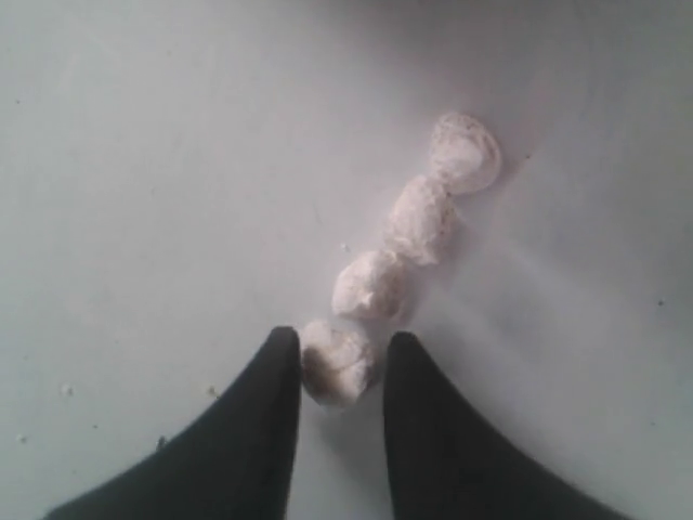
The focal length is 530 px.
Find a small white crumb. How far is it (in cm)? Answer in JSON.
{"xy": [371, 286], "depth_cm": 12.3}
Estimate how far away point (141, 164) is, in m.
0.131
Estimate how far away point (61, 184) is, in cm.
13.0
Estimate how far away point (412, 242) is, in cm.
12.2
